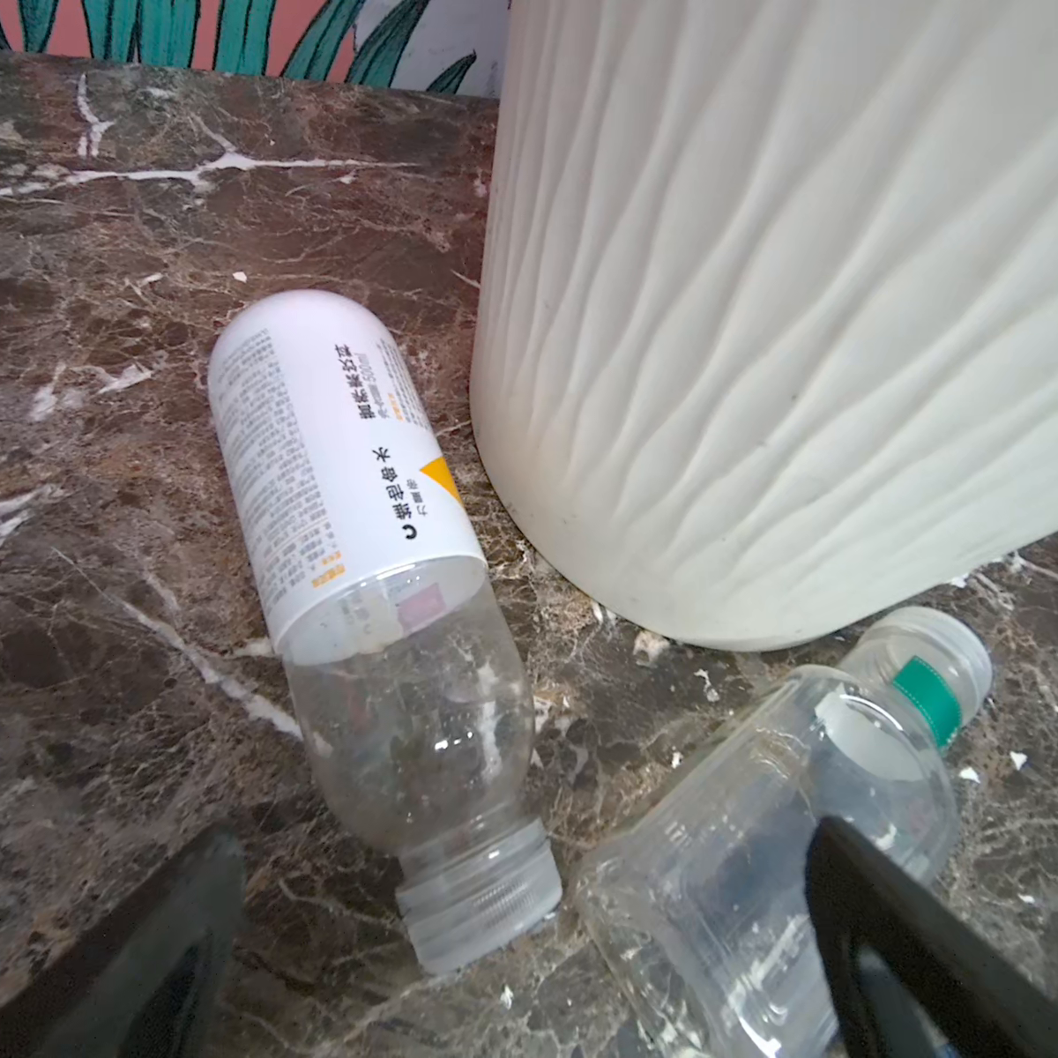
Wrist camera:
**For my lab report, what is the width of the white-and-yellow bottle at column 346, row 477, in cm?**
Probably around 5.9 centimetres.

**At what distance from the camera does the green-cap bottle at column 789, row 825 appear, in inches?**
6.2 inches or so.

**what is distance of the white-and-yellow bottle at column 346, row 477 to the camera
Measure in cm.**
16.4 centimetres from the camera.

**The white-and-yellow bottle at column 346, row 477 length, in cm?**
That's around 18.1 centimetres.

